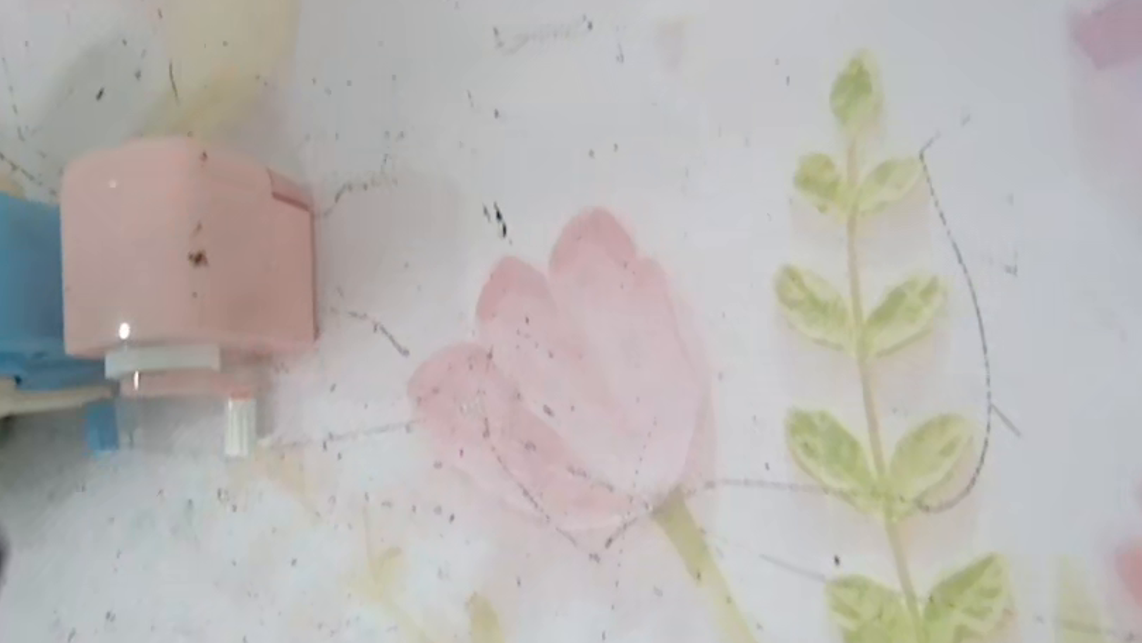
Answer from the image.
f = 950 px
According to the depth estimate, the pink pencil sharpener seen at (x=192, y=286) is 30.0 centimeters from the camera.
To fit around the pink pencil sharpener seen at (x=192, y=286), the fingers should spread 8.3 centimeters.
